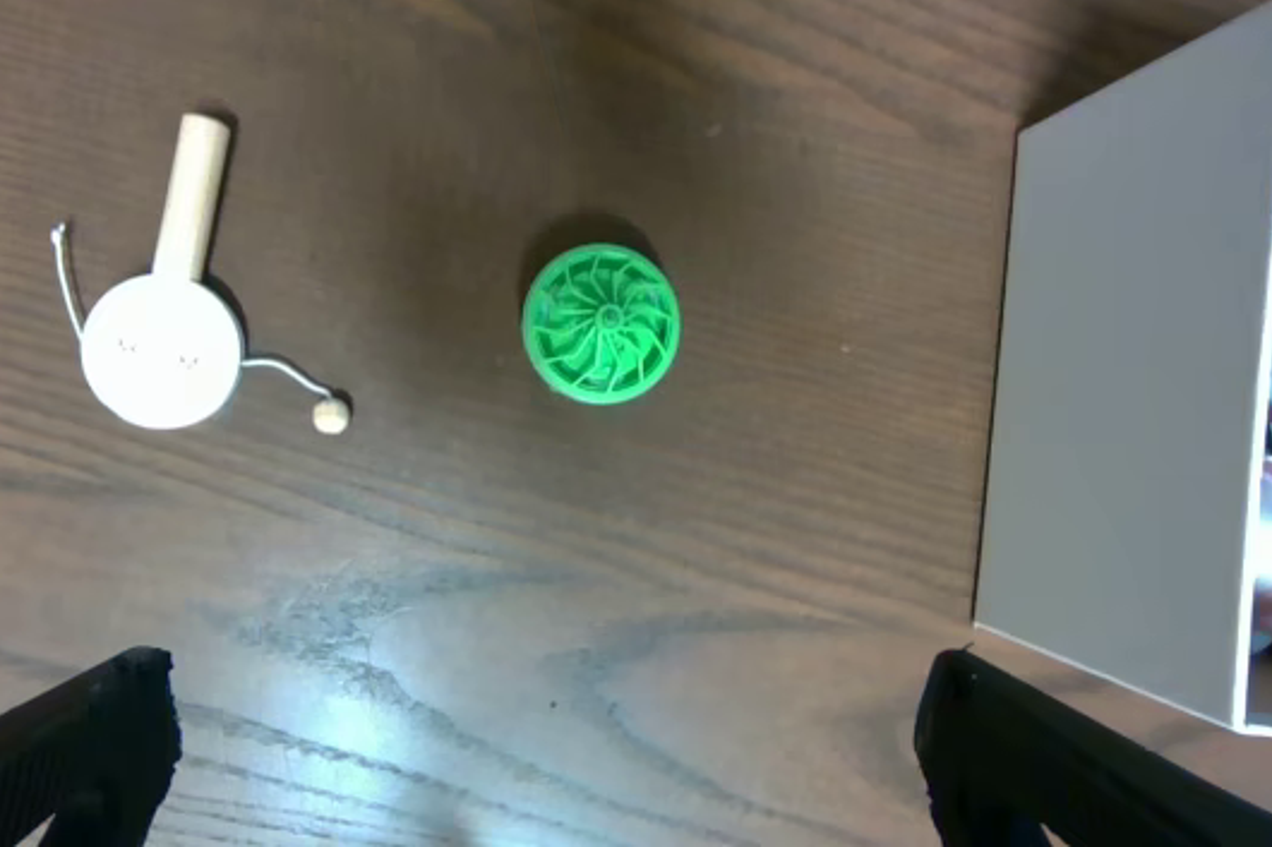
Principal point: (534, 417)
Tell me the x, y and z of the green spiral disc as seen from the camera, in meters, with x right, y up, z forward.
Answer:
(0.021, 0.035, 0.249)
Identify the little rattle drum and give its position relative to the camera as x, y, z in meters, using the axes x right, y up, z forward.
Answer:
(-0.123, 0.028, 0.254)
